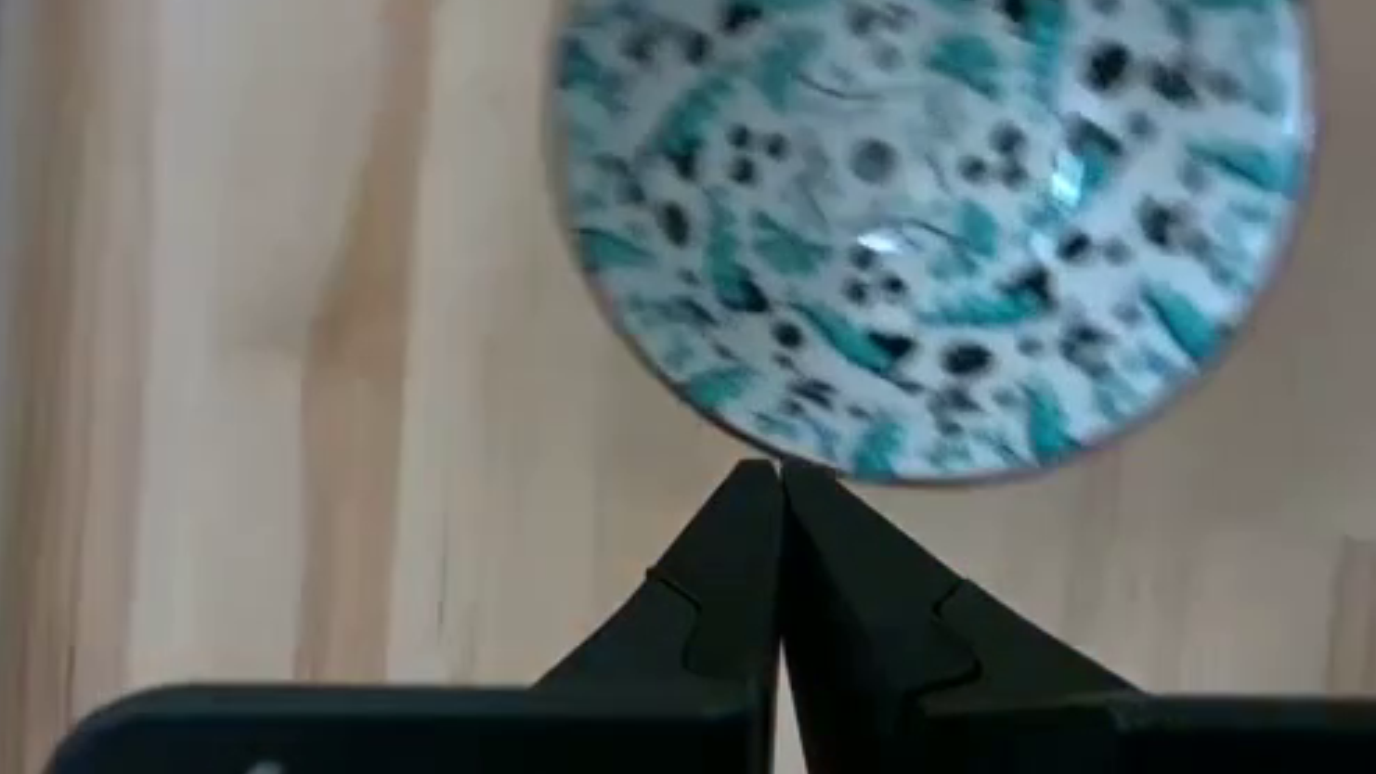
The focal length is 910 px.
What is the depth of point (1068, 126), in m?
0.178
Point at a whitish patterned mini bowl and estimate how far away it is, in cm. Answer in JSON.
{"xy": [934, 65], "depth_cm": 18.4}
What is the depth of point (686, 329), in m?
0.155
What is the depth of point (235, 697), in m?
0.034
